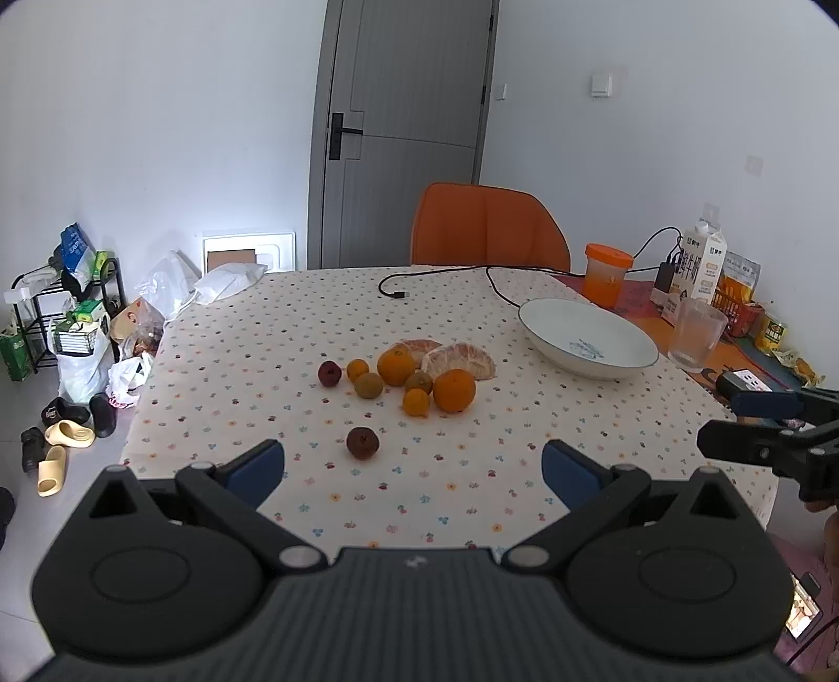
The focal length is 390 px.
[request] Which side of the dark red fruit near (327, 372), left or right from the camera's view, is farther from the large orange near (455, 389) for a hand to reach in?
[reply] Left.
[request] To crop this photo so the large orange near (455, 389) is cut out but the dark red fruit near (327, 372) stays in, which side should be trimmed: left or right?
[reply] Right.
